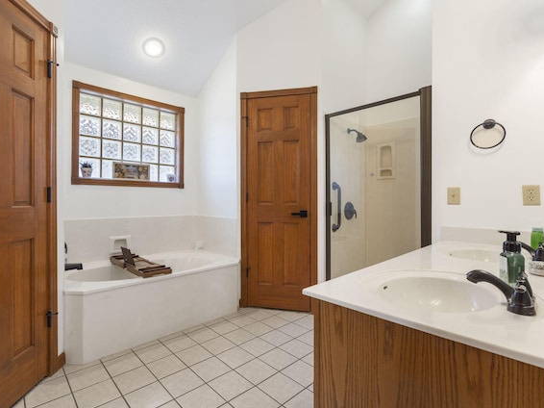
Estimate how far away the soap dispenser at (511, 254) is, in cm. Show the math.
Edges: (511, 230), (511, 285)
Real size ≈ 18.6 cm
Size in the image = 285 - 230 = 55 px
Focal length ≈ 270 px
Distance from the camera = focal length * real size / size in the image = 270 * 18.6 / 55 = 91.3 cm
